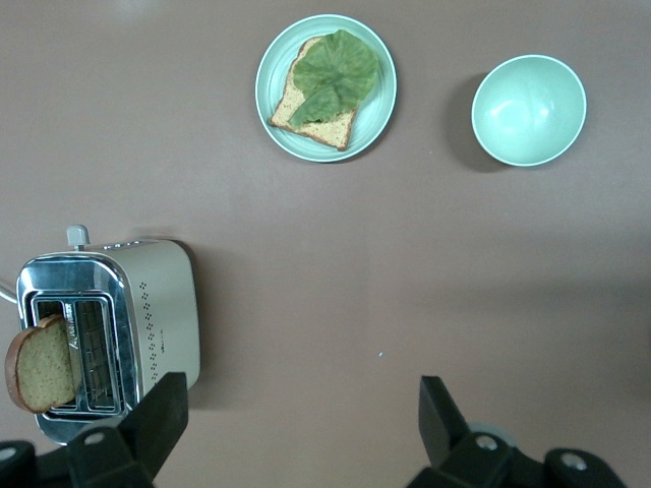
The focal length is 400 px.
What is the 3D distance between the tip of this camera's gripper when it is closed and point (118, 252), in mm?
420

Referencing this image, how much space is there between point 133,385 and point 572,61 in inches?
27.61

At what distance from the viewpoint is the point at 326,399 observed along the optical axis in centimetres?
62.9

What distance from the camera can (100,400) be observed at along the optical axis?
492 millimetres

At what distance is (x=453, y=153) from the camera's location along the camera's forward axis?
0.556m

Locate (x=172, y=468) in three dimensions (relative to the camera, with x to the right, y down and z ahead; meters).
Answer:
(-0.274, 0.386, 0.686)

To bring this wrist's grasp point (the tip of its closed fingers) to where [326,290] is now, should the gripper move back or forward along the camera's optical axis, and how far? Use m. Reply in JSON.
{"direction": "forward", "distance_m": 0.441}

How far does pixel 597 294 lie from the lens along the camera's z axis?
0.554 m

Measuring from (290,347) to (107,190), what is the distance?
1.277 feet

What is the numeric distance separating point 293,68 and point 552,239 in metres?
0.435

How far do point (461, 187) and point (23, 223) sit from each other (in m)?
0.714

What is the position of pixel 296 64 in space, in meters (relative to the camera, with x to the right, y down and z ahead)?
(-0.045, -0.256, 0.545)

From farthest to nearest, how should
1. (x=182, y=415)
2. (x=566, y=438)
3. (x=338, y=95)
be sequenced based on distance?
1. (x=566, y=438)
2. (x=338, y=95)
3. (x=182, y=415)

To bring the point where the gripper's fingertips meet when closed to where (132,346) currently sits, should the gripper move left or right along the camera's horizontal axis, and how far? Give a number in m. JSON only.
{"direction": "left", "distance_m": 0.224}

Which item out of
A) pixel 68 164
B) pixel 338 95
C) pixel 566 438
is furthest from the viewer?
pixel 68 164

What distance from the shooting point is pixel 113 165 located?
0.628 m

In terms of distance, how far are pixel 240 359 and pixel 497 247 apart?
434mm

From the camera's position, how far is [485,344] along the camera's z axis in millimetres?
584

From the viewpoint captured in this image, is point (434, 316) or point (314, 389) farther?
point (314, 389)

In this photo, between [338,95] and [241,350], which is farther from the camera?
[241,350]

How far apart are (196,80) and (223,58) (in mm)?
52

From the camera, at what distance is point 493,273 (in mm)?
569

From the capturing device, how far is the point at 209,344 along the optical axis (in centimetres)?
64.4

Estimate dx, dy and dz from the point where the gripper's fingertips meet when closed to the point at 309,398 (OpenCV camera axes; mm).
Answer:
(-20, 178, 468)

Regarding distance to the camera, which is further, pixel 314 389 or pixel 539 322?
pixel 314 389

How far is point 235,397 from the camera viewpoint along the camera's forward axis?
651mm

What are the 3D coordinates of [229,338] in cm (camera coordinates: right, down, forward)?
(-16.1, 14.5, 63.8)
